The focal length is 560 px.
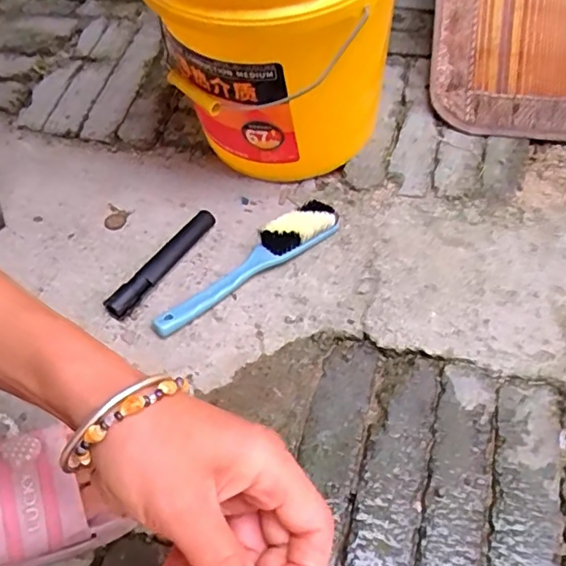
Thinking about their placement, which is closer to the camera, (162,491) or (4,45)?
(162,491)

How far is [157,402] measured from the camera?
0.24m

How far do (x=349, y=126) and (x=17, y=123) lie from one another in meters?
0.47

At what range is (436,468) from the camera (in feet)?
1.54

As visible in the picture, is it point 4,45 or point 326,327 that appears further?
point 4,45

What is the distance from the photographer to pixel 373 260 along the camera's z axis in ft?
1.98

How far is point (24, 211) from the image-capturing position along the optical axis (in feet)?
2.23

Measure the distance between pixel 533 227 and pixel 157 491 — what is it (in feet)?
1.77

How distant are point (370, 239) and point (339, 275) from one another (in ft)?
0.20

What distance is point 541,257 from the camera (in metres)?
0.60

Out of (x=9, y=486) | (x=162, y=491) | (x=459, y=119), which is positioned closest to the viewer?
(x=162, y=491)

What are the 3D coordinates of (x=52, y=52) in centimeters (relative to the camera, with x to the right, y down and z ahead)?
(-35.4, -35.5, 86.7)

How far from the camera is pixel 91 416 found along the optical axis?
9.37 inches

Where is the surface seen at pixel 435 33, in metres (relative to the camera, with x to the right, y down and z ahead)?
(0.207, -0.337, 0.763)

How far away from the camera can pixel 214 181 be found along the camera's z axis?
70.0cm

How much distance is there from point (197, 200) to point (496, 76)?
1.443 ft

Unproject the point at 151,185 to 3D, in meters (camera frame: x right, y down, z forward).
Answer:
(-0.166, -0.123, 0.711)

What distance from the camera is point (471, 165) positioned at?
679mm

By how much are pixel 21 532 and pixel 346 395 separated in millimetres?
280

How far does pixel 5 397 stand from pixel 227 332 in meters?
0.21

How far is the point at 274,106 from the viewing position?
574 mm

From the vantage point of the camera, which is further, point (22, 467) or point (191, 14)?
point (191, 14)

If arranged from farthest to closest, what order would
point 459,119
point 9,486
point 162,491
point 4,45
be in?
1. point 4,45
2. point 459,119
3. point 9,486
4. point 162,491
